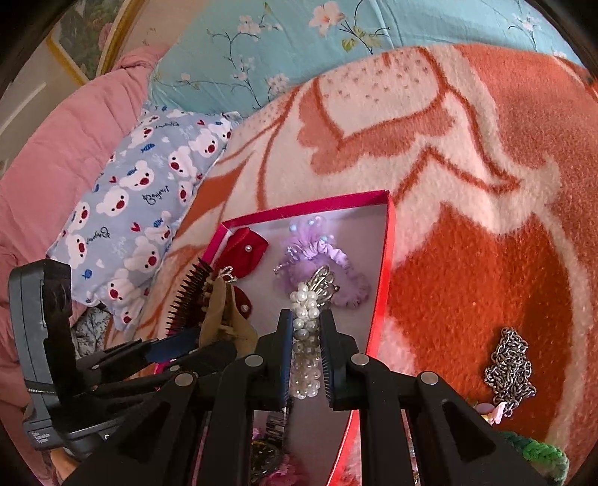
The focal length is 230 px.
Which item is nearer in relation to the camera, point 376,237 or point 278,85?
point 376,237

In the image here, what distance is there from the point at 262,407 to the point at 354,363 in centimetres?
3.5

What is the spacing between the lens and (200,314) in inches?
8.31

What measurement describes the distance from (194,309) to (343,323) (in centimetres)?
15.5

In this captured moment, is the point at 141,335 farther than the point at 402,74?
Yes

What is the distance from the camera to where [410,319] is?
0.135m

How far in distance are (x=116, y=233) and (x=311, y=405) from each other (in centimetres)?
41.6

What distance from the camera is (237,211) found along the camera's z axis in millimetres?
330

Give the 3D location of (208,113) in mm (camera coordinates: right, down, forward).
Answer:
(-244, -368, 474)

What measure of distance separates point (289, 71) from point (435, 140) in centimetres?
31.4

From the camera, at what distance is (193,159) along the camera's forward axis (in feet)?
1.385

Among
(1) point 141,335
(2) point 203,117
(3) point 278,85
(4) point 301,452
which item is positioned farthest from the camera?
(2) point 203,117

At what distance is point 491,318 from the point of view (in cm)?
10.8

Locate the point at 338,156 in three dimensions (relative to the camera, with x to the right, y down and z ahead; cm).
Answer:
(4.2, -12.1, 25.9)

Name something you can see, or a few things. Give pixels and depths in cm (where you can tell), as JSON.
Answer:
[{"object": "blanket", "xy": [467, 149], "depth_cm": 17.4}, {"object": "pearl bracelet", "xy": [307, 329]}, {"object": "wristwatch", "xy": [265, 452], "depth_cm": 10.8}, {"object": "silver chain", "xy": [510, 366]}, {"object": "box", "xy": [385, 269], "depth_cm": 13.6}]

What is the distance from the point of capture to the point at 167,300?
30.5cm

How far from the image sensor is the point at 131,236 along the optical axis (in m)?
0.333

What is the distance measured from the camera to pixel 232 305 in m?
0.178
